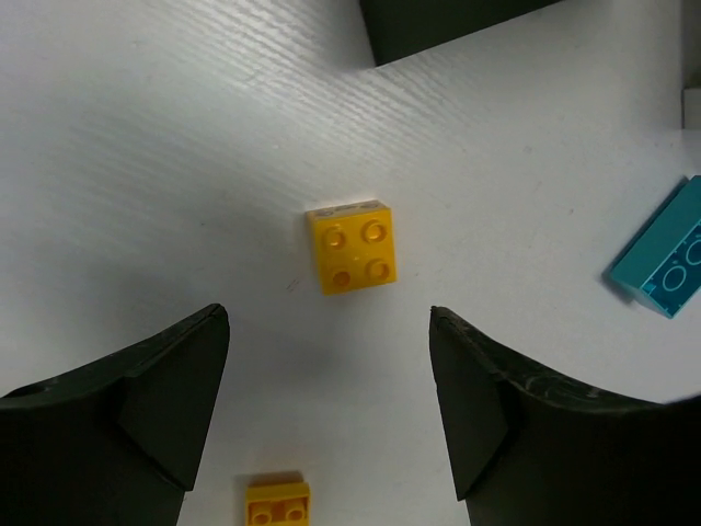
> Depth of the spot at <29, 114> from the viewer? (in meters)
0.15m.
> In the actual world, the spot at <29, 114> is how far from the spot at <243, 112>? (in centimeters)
7cm.
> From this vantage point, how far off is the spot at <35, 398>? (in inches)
3in.
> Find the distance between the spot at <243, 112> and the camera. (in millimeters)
164mm.
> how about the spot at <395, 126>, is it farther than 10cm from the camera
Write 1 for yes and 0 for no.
1
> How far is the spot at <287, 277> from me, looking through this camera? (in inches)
7in.
